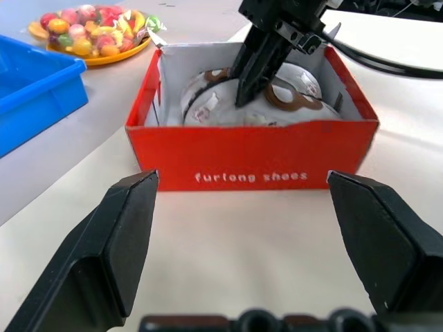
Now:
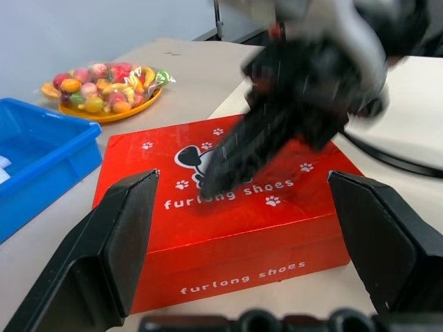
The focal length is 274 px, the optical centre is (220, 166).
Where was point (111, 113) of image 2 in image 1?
[99, 56]
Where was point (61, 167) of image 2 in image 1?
[45, 100]
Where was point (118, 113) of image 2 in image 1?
[106, 56]
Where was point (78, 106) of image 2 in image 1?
[66, 48]
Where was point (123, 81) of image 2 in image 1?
[112, 24]
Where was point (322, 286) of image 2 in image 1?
[284, 212]
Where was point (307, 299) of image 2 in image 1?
[268, 222]
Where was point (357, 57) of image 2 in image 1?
out of view
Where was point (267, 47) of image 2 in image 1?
out of view
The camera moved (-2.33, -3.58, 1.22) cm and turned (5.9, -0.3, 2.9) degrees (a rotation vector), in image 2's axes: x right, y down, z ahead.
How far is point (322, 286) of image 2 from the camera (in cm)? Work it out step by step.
In image 1: (284, 212)
Lens distortion: small
With the camera's turn undone = (284, 212) rotated by (-5.9, 0.3, -2.9) degrees = (290, 238)
Disparity in y = 238 − 286 = -48 px
Pixels from centre = 238 − 166 = 72 px
Depth = (focal length × move down − pixels from centre × move ahead) ÷ disparity = (274 × (-3.58) − 72 × 1.22) ÷ (-48) = (-980.92 − 87.84) ÷ (-48) = -1068.76 ÷ (-48) = 22.3 cm
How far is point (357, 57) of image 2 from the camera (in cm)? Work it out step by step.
In image 1: out of view, so can't triangulate
Estimated depth ≈ 13.0 cm
